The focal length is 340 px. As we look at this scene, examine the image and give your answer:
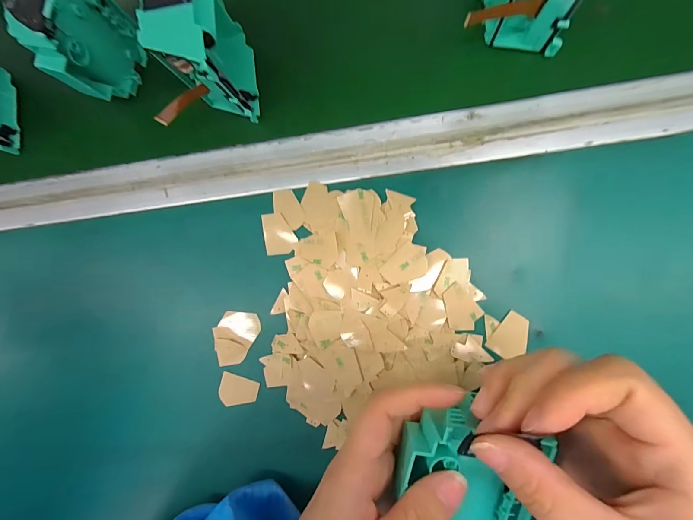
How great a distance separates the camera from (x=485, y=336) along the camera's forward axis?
228 mm

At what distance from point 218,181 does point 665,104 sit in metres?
0.30

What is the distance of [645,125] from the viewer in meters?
0.22

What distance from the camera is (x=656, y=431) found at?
0.374ft

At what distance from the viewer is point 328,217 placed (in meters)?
0.24

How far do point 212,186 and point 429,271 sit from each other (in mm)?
171

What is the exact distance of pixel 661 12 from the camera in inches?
12.46

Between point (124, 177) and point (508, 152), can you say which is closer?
point (508, 152)

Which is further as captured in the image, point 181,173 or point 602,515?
point 181,173

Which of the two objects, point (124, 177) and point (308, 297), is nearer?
point (308, 297)

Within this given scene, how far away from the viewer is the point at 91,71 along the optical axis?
23.4 cm

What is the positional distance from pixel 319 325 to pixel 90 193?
0.690 feet

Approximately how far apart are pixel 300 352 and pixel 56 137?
0.997 ft

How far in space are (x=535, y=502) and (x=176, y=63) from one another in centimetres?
27.5

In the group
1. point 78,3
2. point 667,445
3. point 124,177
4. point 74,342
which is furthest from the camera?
point 74,342

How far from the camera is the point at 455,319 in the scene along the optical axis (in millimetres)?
227

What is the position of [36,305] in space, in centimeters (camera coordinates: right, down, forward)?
(-32.8, 4.8, 35.9)

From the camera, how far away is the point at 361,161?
0.789 feet

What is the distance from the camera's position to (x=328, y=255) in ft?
0.77

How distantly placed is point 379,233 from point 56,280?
0.37 metres

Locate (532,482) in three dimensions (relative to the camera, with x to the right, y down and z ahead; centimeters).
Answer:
(6.9, 8.3, 12.6)

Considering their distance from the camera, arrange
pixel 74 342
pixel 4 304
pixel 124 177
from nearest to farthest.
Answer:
pixel 124 177, pixel 4 304, pixel 74 342

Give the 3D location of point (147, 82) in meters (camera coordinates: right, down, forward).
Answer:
(-0.161, -0.144, 0.276)
